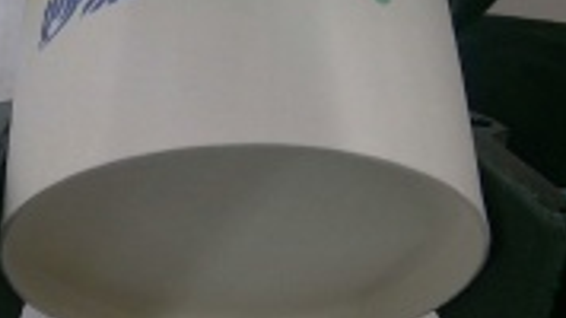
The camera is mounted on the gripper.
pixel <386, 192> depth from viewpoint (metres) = 0.071
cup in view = yes
